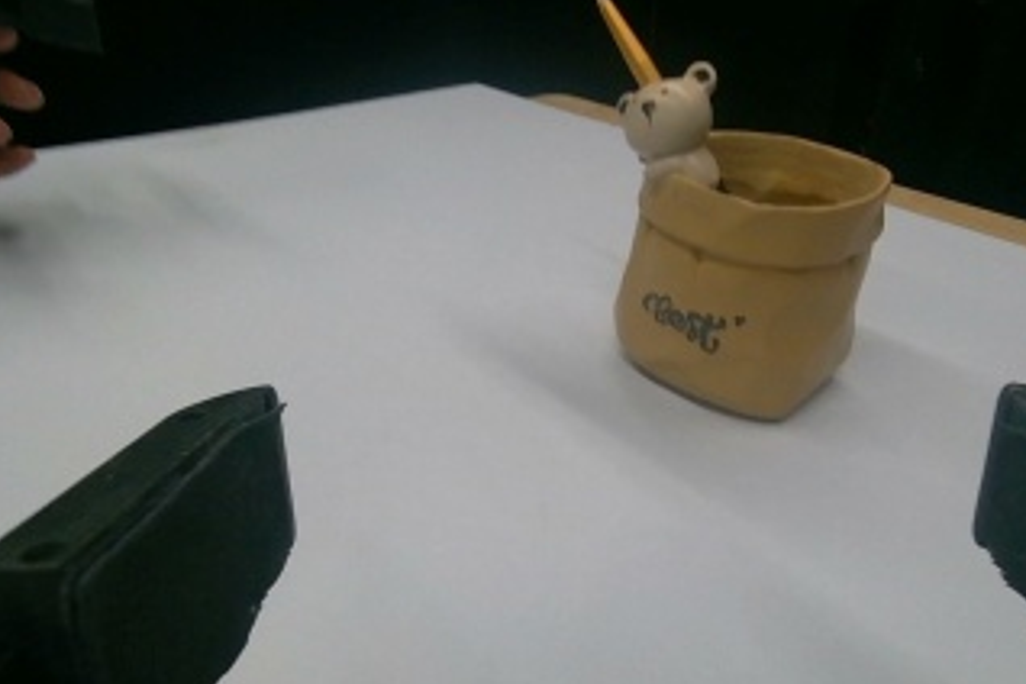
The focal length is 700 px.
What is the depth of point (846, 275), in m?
0.216
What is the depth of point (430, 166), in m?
0.476
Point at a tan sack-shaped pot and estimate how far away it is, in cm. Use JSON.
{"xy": [746, 269], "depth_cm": 21.0}
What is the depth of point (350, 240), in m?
0.372
